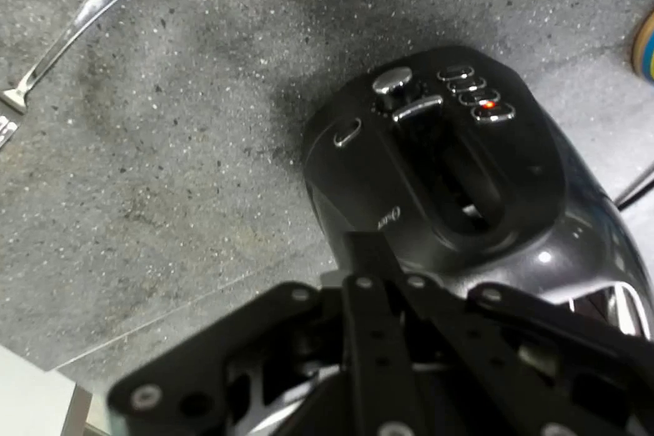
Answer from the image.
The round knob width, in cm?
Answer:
2.0 centimeters.
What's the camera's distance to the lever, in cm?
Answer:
26.7 centimeters.
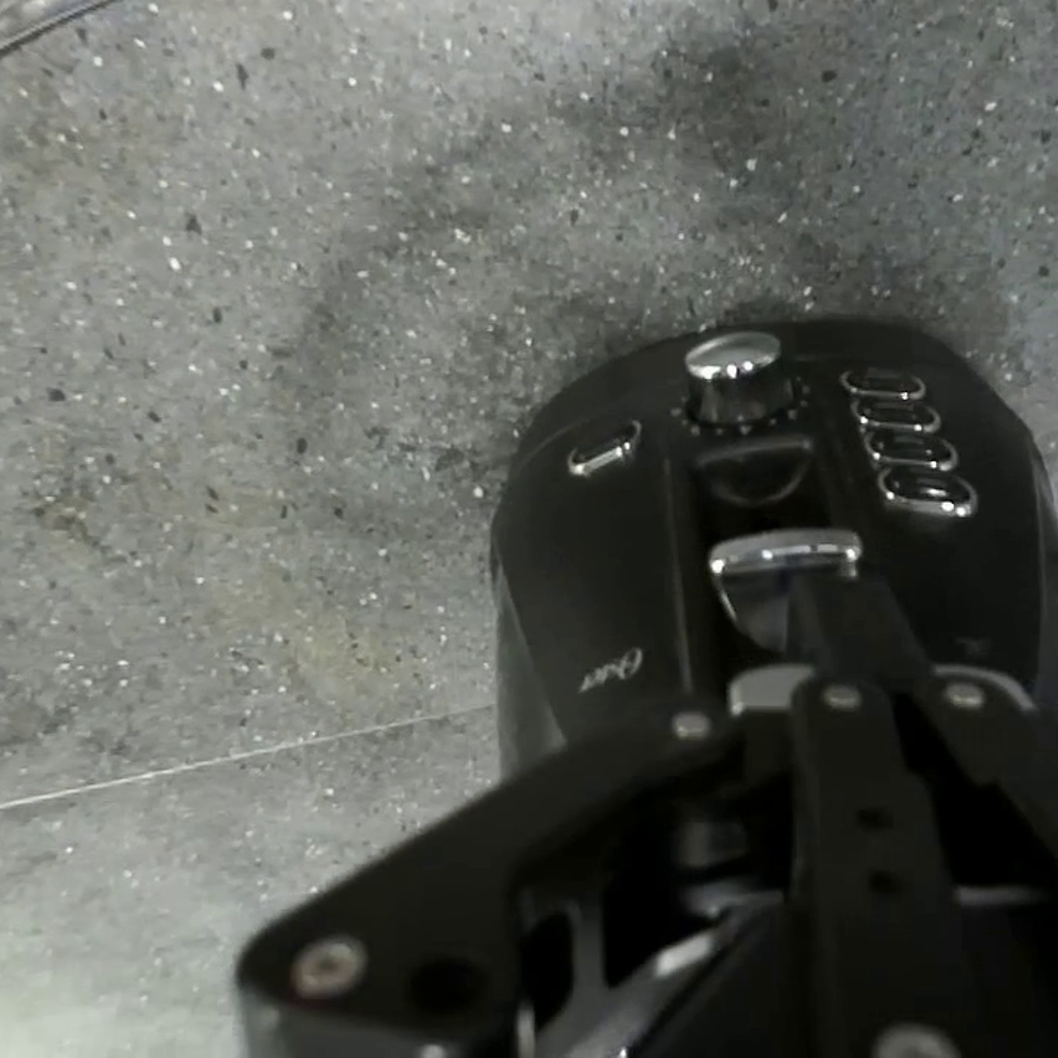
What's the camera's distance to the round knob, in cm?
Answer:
25.1 centimeters.
